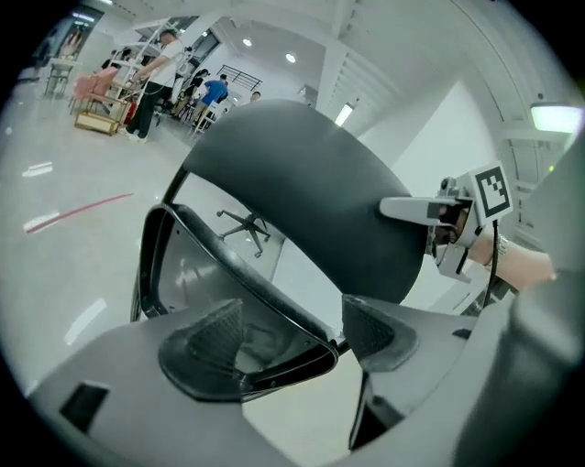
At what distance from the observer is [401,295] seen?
7.06 inches

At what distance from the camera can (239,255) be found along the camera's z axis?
3.942 feet

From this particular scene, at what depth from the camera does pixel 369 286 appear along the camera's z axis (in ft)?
0.567

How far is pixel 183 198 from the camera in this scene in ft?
3.947

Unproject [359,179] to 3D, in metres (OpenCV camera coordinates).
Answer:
(0.089, -0.072, 0.166)

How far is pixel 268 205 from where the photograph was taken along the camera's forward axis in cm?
16.4

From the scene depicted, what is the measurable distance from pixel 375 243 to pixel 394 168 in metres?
0.712

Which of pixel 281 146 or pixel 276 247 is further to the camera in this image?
pixel 276 247

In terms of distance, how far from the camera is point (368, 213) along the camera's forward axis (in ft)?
0.551

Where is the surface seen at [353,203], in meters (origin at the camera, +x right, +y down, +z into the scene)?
(0.077, -0.038, 0.165)

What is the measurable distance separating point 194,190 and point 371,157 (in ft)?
6.060

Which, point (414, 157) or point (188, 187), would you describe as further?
point (188, 187)

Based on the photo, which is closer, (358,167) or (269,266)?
(358,167)

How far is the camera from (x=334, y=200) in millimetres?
161

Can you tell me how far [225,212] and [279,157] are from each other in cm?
143.4

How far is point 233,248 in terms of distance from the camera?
120.7 cm

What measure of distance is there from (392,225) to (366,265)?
0.223 ft
